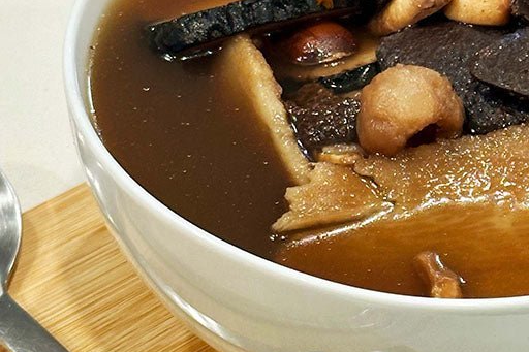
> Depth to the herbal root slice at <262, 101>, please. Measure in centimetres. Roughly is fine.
approx. 39 centimetres
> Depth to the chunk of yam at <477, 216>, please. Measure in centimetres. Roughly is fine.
approx. 37 centimetres
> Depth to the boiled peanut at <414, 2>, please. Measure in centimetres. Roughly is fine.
approx. 40 centimetres
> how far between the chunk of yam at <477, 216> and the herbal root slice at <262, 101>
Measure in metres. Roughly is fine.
approx. 0.05 metres
